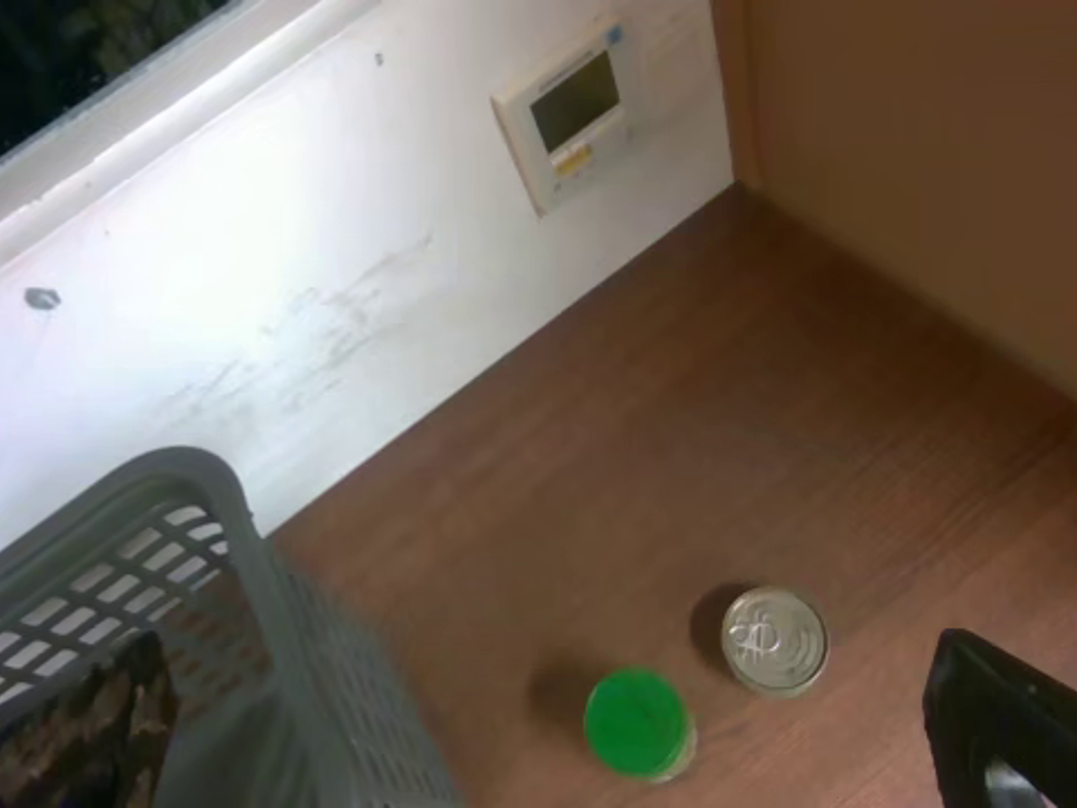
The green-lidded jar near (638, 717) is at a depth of 48 cm.
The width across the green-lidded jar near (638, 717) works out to 8 cm.
